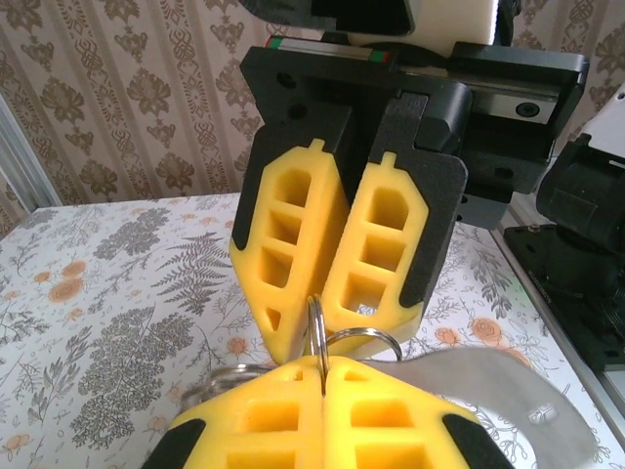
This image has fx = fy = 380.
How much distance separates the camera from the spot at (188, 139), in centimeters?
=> 63.3 centimeters.
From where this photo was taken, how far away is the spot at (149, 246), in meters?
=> 0.525 meters.
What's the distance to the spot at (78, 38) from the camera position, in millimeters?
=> 544 millimeters.
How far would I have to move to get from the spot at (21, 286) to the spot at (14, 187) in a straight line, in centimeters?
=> 26.6 centimeters.
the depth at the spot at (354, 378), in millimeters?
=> 81 millimeters.
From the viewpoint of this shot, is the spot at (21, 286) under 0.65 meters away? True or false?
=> True.
